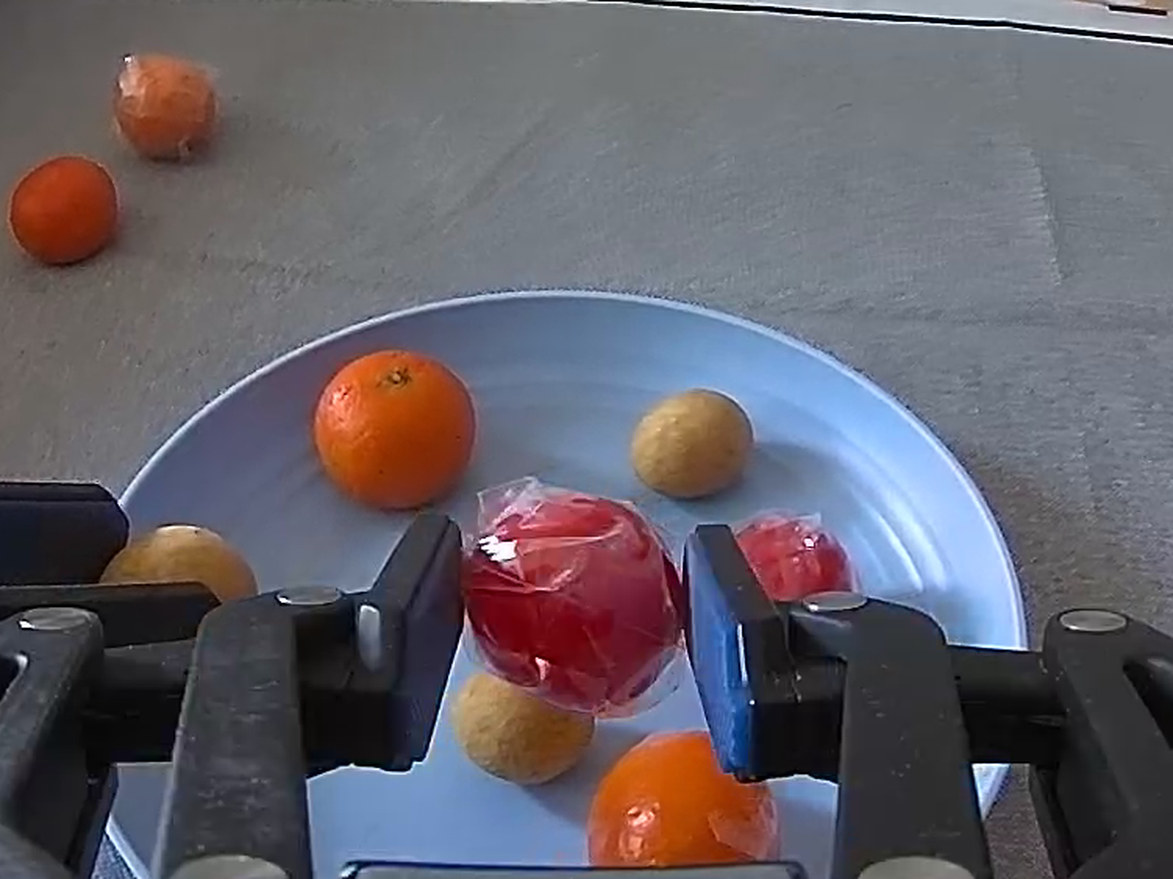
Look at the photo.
the orange at (391, 427) aperture needed ... 3.8 cm
farther target (the plastic-wrapped red fruit at (789, 547), the light blue plate) ... the light blue plate
